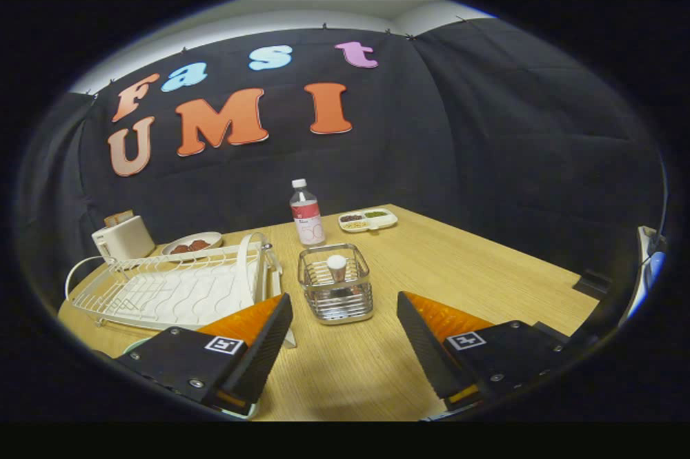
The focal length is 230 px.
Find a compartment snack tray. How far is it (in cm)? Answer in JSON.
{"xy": [368, 220], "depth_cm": 60.8}
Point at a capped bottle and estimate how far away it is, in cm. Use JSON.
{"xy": [307, 214], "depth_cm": 47.5}
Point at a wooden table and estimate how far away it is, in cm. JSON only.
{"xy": [474, 287], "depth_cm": 27.2}
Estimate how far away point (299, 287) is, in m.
0.351
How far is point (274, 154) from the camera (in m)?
0.700
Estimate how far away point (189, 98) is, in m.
0.573
